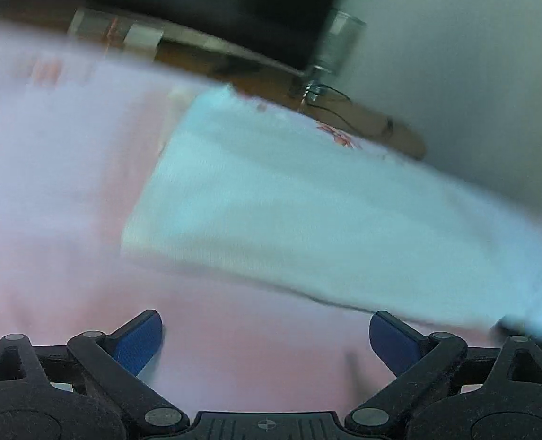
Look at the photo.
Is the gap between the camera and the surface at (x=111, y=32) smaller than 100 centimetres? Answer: Yep.
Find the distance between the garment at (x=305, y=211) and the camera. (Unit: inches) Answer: 10.6 inches.
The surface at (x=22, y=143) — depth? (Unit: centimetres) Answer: 20.2 centimetres.
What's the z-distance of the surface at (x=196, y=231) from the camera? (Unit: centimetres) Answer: 20.4 centimetres.
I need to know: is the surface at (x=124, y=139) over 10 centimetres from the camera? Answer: Yep.
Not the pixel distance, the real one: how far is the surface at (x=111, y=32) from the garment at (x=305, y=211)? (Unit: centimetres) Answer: 81.5 centimetres.
